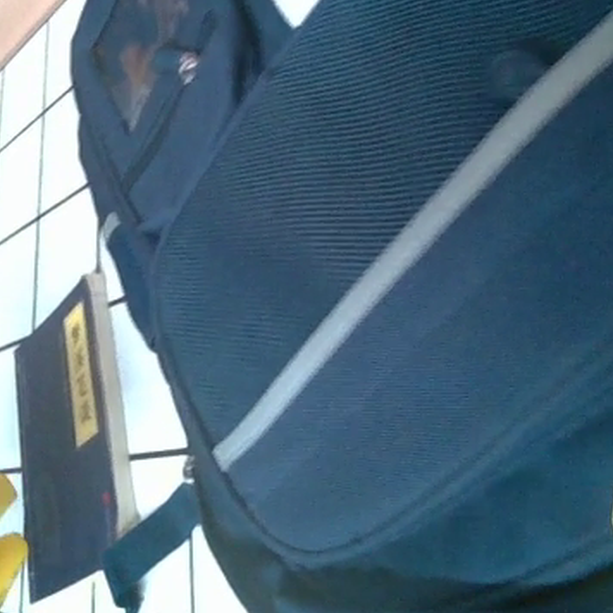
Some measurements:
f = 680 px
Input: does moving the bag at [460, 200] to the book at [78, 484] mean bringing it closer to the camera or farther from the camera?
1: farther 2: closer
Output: 1
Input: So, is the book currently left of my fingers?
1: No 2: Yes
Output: 2
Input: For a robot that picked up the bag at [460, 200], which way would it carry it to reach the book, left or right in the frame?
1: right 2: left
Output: 2
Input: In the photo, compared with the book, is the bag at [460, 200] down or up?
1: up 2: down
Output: 1
